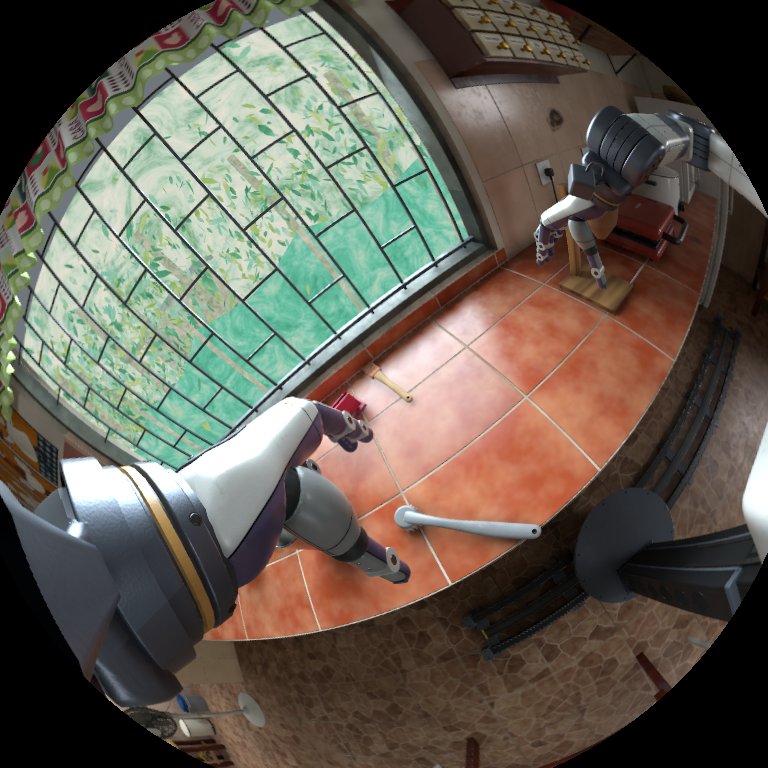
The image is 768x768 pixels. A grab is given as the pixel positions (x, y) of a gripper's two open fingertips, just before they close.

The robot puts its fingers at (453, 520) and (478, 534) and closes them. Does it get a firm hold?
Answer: No

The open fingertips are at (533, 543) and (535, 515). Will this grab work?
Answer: No

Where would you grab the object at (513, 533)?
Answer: [[465, 539], [468, 515]]

